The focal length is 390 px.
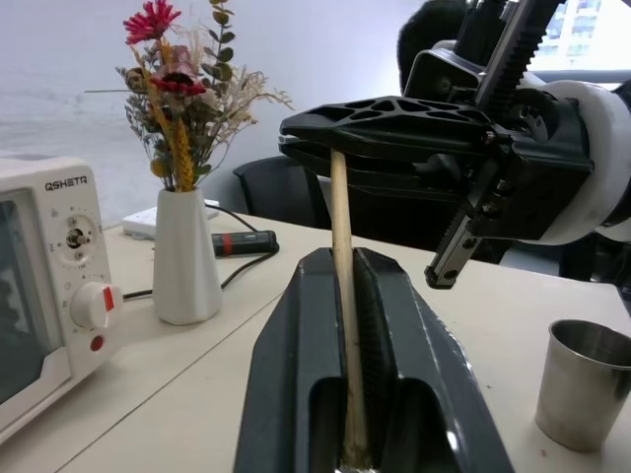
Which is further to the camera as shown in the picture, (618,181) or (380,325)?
(618,181)

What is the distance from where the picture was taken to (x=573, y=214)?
13.2 centimetres

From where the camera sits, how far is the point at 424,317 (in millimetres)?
67

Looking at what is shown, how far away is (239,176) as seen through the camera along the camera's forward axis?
2.996ft

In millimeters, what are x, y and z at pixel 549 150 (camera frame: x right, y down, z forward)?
(76, -28, 122)

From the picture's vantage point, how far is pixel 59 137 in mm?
629

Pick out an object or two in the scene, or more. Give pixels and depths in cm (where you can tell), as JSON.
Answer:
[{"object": "skewer", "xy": [346, 296]}, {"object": "cup", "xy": [581, 380], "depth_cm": 26.7}]

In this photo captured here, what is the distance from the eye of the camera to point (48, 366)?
0.917 feet

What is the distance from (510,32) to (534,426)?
29.8 cm

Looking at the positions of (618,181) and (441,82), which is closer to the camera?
(618,181)

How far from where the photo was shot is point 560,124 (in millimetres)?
130

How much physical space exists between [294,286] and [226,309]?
0.401 metres

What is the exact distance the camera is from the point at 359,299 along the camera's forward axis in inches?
3.15

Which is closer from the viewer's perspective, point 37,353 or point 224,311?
point 37,353

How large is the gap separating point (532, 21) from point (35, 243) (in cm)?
29.7

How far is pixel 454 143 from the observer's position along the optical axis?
126mm

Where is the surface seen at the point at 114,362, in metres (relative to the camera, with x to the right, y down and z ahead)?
(-0.182, 0.115, 0.362)

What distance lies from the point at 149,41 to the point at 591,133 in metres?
0.363
